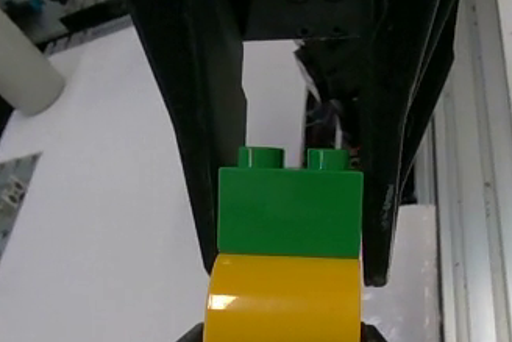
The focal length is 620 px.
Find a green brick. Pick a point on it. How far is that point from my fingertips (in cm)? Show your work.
Where the fingertips would meet: at (284, 336), depth: about 14.9 cm
Green brick: at (275, 211), depth: about 13.6 cm
Ahead = object depth - fingertip depth = 13.6 - 14.9 = -1.3 cm
Right of the fingertips: about -0.2 cm
Down from the fingertips: about -2.9 cm
Straight-line distance = sqrt(ahead^2 + right^2 + down^2) = sqrt((-1.3)^2 + (-0.2)^2 + (-2.9)^2) = 3.2 cm
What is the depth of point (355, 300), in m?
0.129
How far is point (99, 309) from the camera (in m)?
0.602
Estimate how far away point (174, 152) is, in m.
0.681
